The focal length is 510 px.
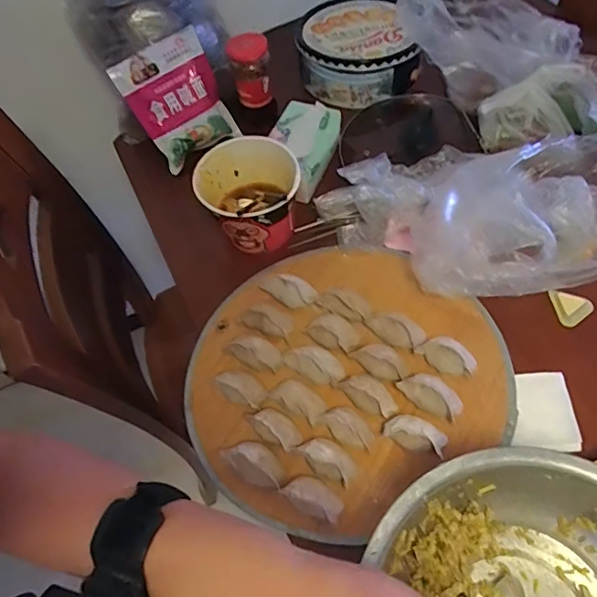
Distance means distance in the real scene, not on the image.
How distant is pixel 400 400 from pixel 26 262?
521 millimetres

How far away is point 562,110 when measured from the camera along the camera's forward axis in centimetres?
79.2

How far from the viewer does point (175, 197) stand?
83.5 cm

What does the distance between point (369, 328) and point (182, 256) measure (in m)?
0.330

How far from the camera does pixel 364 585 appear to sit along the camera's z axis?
25.8 centimetres

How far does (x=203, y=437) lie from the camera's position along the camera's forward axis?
63.1cm

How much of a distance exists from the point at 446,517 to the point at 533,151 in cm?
42.6

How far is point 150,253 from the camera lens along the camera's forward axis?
1.306 meters

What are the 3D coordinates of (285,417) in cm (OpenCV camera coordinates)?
(-1.5, 14.5, 61.5)

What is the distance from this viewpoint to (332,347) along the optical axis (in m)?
0.652

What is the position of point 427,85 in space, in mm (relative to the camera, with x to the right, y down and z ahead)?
(233, -384, 937)

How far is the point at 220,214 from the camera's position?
2.182ft

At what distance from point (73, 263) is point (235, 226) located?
330mm

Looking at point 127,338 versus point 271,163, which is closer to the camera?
point 271,163

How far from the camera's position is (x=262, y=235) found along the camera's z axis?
2.322 ft

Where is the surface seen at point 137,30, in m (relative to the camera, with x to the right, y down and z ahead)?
(-0.224, -0.373, 0.738)

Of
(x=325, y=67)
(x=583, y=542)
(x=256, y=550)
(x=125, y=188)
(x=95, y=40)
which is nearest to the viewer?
(x=256, y=550)

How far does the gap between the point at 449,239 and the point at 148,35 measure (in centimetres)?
51.4

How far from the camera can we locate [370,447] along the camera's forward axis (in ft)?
1.934

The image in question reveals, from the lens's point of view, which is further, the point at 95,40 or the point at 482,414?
the point at 95,40

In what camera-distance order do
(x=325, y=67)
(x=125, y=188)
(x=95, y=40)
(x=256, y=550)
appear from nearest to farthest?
(x=256, y=550)
(x=95, y=40)
(x=325, y=67)
(x=125, y=188)

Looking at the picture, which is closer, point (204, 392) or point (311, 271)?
point (204, 392)

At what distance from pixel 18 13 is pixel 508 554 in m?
0.917
